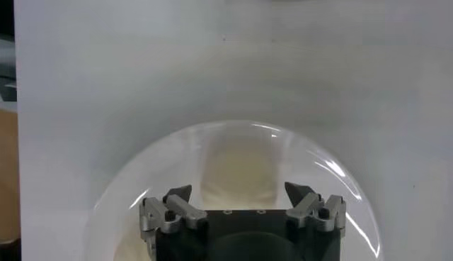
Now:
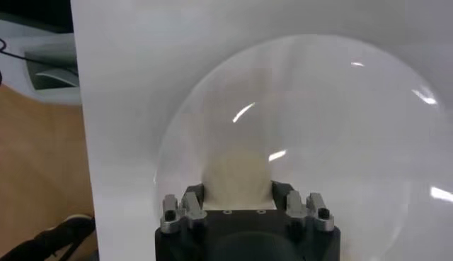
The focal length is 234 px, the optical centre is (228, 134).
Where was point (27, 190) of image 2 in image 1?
out of view
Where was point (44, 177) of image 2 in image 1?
[6, 188]
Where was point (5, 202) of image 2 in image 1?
out of view
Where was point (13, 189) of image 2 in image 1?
out of view
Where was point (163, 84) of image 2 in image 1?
[104, 146]
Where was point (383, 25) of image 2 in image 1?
[318, 109]
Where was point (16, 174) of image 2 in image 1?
out of view
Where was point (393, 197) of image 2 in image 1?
out of view
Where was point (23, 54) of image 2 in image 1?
out of view
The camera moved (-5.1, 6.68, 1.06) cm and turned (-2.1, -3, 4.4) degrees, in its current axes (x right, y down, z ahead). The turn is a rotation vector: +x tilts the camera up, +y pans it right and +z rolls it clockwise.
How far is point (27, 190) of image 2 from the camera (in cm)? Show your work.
Same point in image 1: out of view, so can't triangulate
Depth ≈ 101.6 cm
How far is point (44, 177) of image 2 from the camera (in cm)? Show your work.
Same point in image 1: (6, 188)
Lens distortion: small
With the camera's turn undone = (6, 188) rotated by (2.1, 3, -4.4) degrees = (34, 192)
Disparity in y = 192 - 177 = 15 px
Pixels from centre = 192 - 134 = 58 px
Depth = (focal length · move down - pixels from centre · move ahead) / disparity = (234 · 6.68 - 58 · 1.06) / 15 = (1563.12 - 61.48) / 15 = 1501.64 / 15 = 100.1 cm
